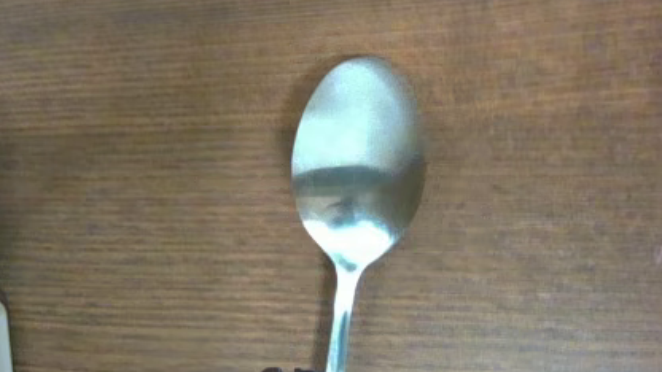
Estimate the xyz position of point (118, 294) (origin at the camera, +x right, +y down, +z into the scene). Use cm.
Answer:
(-7.6, 3.9, 17.6)

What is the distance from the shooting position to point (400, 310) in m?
0.171

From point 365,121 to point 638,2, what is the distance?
3.58 inches

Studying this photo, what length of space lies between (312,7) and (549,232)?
0.347 ft

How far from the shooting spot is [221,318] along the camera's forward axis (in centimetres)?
17.4

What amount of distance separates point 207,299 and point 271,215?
0.037 metres

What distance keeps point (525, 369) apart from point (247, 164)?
0.113m

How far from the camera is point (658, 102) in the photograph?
168mm

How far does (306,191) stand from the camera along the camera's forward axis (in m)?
0.168

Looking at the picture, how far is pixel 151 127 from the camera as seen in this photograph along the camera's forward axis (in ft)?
0.579

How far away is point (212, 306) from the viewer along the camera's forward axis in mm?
175

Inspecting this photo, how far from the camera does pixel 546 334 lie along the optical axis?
169 millimetres

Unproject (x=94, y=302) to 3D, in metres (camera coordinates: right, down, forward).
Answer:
(-0.085, 0.042, 0.177)

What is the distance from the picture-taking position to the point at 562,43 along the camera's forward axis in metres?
0.170

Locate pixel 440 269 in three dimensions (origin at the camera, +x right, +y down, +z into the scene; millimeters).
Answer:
(35, 27, 171)

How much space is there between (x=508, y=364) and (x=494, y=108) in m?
0.082

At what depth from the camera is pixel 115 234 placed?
0.580 ft

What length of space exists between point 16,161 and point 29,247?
0.104ft
